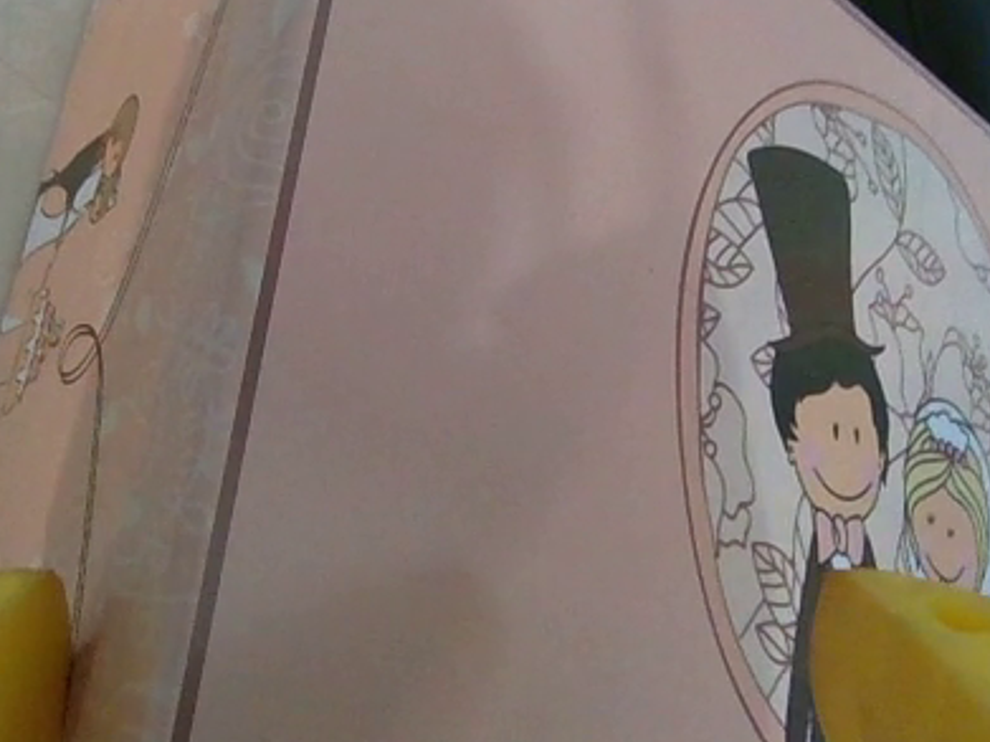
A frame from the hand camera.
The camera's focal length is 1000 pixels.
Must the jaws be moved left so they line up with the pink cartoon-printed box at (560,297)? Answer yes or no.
No
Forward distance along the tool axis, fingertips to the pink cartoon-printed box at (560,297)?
3.2 cm
